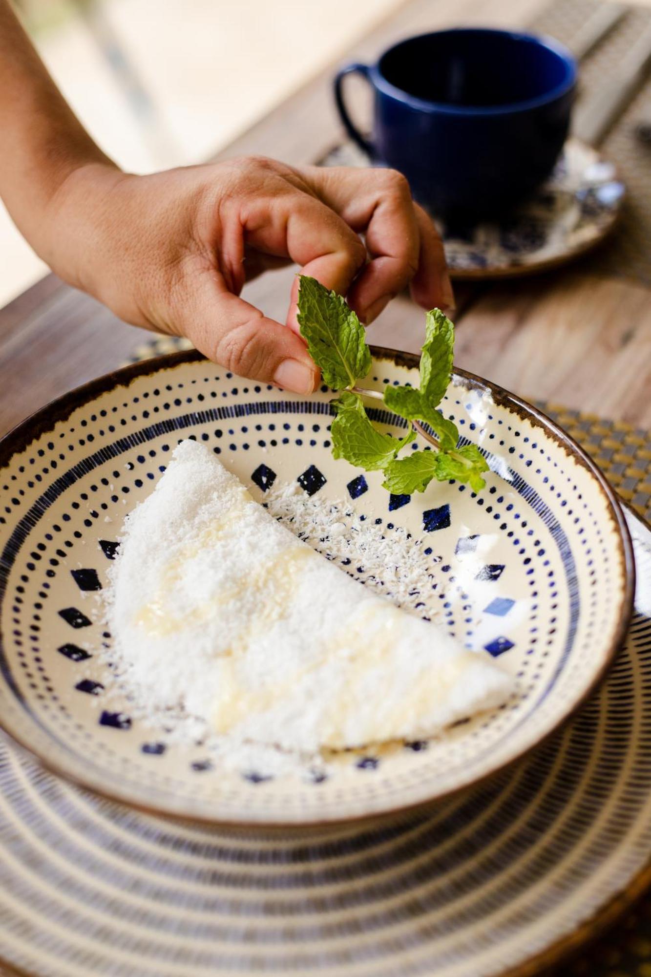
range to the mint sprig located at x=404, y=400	469 mm
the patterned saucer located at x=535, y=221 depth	660 mm
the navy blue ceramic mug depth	602 mm
